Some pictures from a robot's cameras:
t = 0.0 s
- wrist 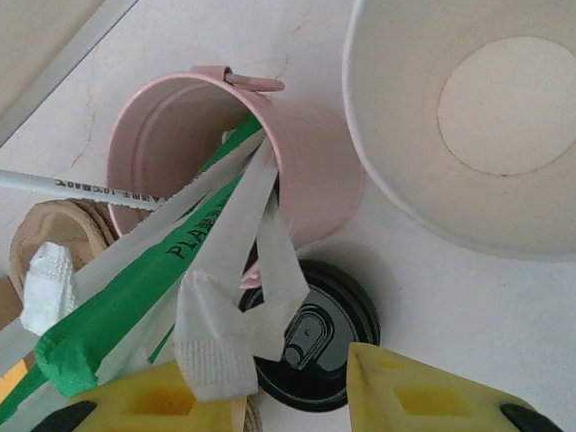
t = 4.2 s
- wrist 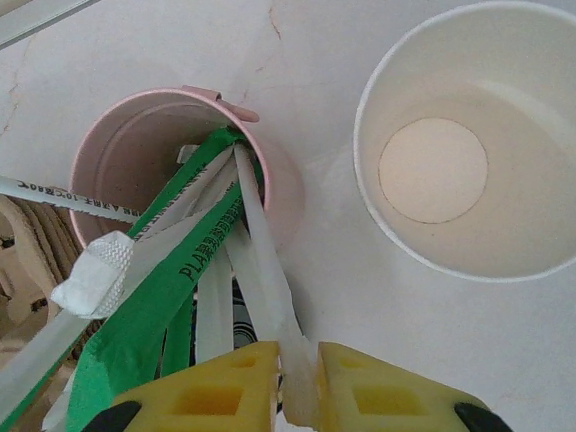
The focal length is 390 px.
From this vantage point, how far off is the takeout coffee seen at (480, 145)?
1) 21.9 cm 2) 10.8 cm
1)
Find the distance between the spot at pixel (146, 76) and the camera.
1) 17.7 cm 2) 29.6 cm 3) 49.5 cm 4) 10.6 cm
2)
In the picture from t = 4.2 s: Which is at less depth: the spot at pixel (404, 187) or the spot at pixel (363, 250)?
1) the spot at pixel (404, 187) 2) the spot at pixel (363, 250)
1)
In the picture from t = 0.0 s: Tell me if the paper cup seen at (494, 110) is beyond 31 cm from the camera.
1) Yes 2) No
2)
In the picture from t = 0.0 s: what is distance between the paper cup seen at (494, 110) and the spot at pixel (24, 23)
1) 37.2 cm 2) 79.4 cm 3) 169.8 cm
1)
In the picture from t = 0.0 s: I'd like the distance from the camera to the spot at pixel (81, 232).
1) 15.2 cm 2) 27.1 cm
2)
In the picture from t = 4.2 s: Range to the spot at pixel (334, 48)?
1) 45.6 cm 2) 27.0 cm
2)
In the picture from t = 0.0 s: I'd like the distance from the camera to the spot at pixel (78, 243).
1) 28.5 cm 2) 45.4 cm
1)
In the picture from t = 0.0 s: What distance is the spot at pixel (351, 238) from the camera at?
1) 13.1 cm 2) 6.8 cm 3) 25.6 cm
3)
